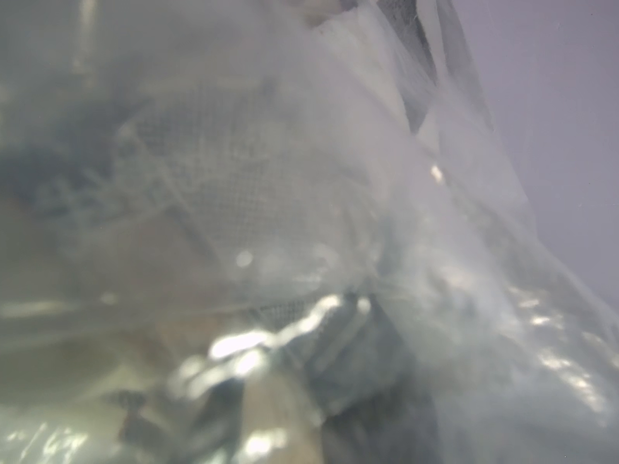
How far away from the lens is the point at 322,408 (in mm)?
89

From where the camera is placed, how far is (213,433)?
0.201ft

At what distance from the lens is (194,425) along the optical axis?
84mm

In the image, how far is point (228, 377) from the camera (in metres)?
0.09

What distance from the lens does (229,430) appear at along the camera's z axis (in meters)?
0.07

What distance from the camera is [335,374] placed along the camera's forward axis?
110 millimetres

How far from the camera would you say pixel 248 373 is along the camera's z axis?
88 millimetres

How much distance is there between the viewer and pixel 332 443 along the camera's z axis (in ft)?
0.26

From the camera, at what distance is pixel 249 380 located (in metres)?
0.09
